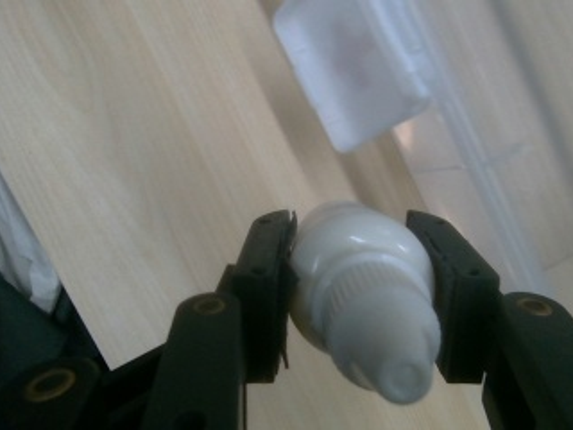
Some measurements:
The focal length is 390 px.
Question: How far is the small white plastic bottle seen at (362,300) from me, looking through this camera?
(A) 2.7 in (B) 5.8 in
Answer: A

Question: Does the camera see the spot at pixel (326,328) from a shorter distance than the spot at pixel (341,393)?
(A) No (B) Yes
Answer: B

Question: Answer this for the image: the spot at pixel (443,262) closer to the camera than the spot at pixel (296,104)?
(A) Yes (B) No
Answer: A

